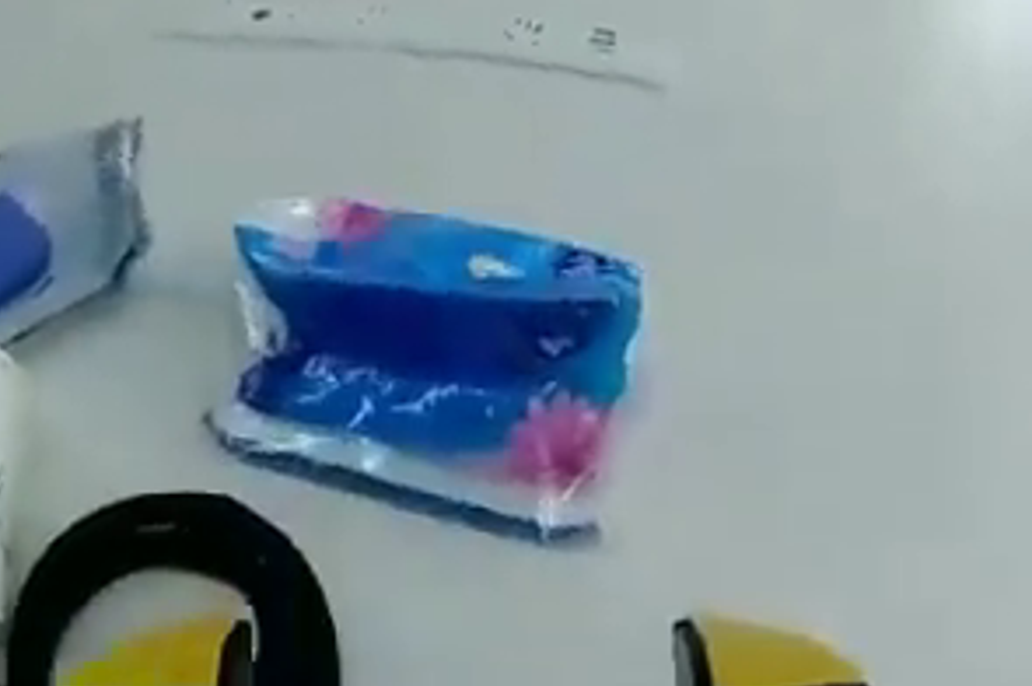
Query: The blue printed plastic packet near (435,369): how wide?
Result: Approx. 5 inches.
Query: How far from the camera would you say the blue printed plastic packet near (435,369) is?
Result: Approx. 9 inches.
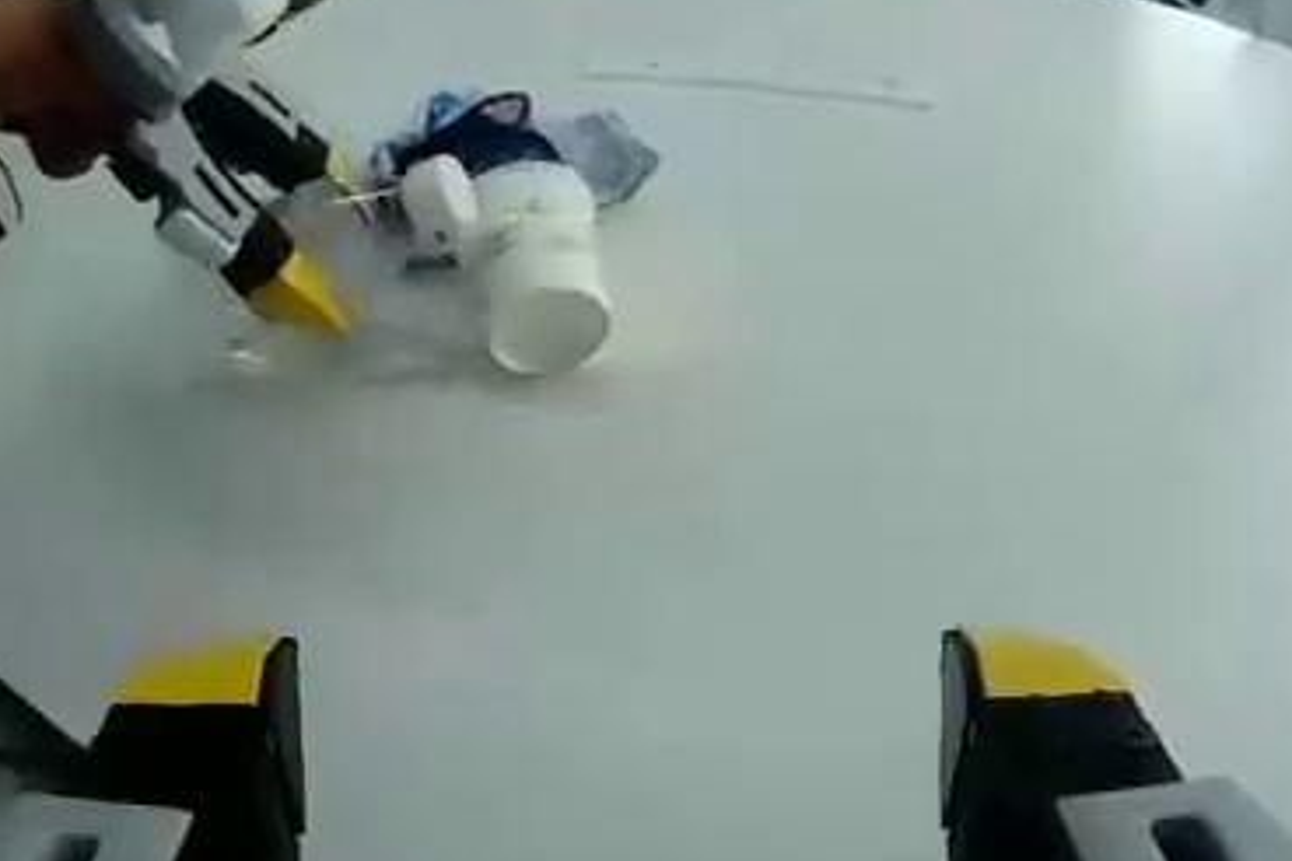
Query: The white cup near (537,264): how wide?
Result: Approx. 2 inches.
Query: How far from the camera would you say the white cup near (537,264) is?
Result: Approx. 12 inches.
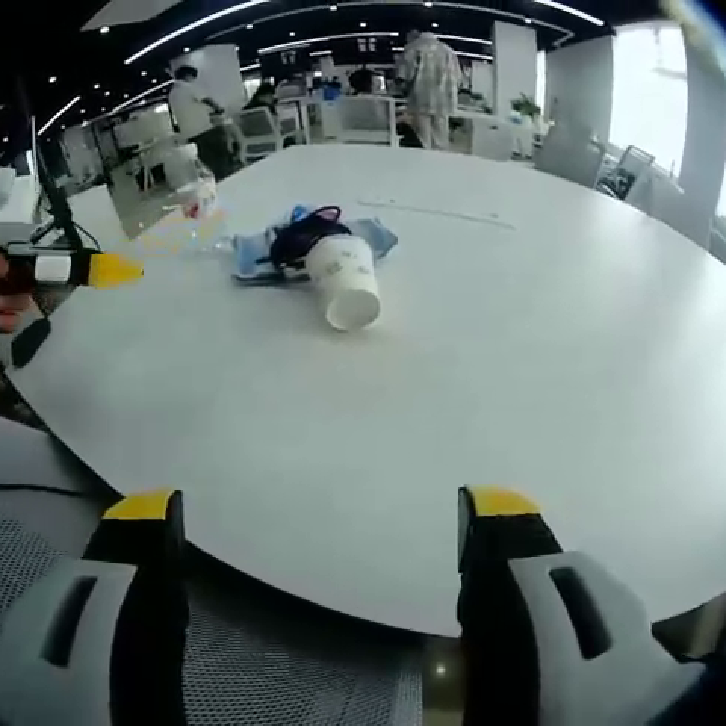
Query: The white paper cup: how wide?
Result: Approx. 2 inches.
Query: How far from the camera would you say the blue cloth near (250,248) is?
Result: Approx. 16 inches.
